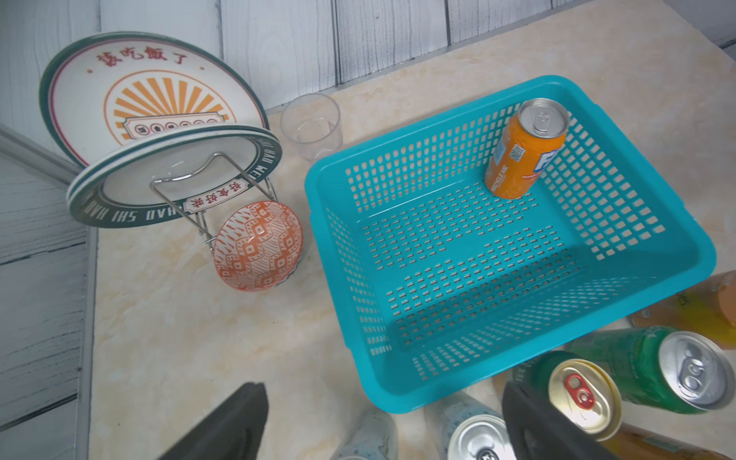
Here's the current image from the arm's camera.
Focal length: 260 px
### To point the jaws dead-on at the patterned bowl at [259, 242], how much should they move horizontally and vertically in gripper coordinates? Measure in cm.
Left: 17.0 cm / down: 7.9 cm

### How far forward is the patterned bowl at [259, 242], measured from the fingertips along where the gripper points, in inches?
Approximately 10.7 in

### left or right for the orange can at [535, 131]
Right

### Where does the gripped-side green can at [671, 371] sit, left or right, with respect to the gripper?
Right

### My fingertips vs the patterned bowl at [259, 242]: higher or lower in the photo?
Lower

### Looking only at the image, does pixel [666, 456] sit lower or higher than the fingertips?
Lower

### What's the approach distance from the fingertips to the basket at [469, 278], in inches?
Approximately 8.8 in

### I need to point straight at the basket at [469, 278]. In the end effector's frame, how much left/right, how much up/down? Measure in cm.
Right: 12.3 cm / down: 10.7 cm

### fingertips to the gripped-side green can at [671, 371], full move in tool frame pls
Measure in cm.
Right: 23.3 cm / down: 8.8 cm / forward: 7.6 cm

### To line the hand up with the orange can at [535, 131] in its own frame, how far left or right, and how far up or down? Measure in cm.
Right: 17.2 cm / up: 6.3 cm

